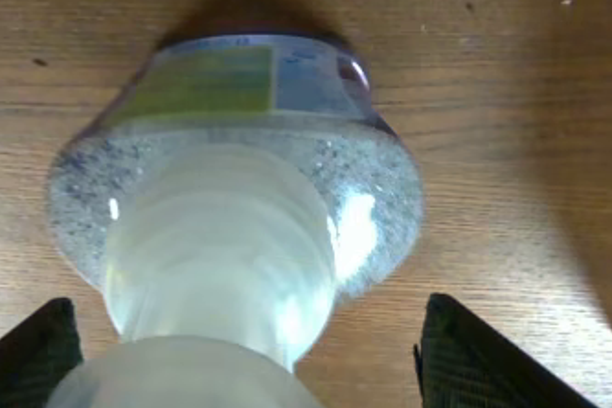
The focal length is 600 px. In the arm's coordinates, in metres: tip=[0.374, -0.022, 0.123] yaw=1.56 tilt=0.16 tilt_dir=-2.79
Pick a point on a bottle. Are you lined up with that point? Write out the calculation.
Bottle: at (238, 182)
Spot straight below the gripper: (254, 285)
Offset right in the image ≈ -0.004 m
Offset up in the image ≈ 0.011 m
Image right, in the arm's axes = (cos(yaw), sin(yaw)) = (cos(1.56), sin(1.56)) = (0.011, 1.000)
Image up, in the arm's axes = (-sin(yaw), cos(yaw)) = (-1.000, 0.011)
Move = offset right * image right + offset up * image up = -0.004 * (0.011, 1.000) + 0.011 * (-1.000, 0.011) = (-0.011, -0.004) m
Goal = tip + move = (0.374, -0.022) + (-0.011, -0.004) = (0.363, -0.026) m
Distance to move = sqrt((-0.011)^2 + (-0.004)^2) = 0.012 m
Lined up (within 0.02 m)? 0.012 < 0.02, so yes
